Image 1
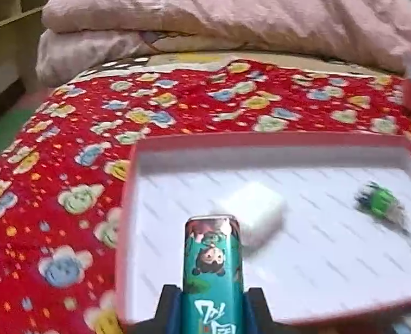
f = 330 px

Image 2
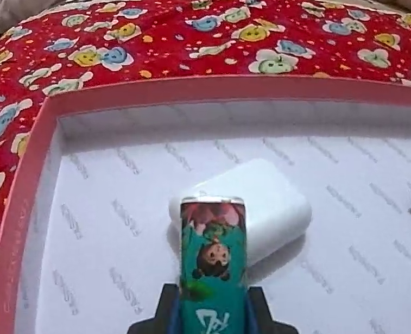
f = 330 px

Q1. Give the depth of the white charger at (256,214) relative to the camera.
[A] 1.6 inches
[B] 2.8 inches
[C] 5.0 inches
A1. C

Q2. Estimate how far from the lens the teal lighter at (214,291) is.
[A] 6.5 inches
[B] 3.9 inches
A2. B

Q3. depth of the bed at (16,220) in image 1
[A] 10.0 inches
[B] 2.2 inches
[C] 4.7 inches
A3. A

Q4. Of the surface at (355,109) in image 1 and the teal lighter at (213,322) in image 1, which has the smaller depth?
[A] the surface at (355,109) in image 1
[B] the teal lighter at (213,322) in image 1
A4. B

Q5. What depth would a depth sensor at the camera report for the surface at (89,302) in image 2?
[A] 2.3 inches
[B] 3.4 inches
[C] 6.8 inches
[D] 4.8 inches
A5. D

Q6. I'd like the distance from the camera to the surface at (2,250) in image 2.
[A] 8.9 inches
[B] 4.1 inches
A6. B

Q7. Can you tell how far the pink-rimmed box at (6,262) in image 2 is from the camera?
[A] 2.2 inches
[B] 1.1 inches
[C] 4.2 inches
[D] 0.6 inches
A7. C

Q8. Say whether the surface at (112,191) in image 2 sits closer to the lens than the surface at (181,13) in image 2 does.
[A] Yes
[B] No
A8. A

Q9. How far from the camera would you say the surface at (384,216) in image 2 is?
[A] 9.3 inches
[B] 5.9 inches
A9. B

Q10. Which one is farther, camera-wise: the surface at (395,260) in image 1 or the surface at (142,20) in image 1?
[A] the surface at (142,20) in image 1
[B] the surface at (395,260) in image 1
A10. A

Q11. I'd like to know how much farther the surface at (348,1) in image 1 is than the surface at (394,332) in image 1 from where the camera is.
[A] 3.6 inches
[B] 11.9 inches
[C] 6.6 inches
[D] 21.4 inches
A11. D

